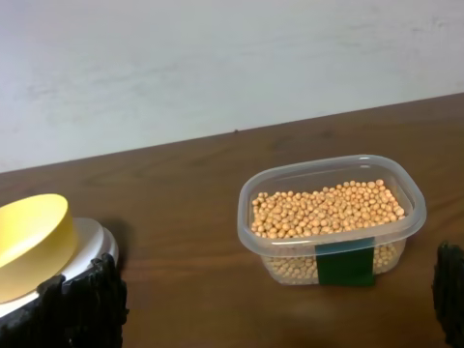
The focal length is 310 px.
axial distance tip to the pale yellow bowl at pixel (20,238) - 20.5 cm
lateral correction for the pale yellow bowl - 27.4 cm left
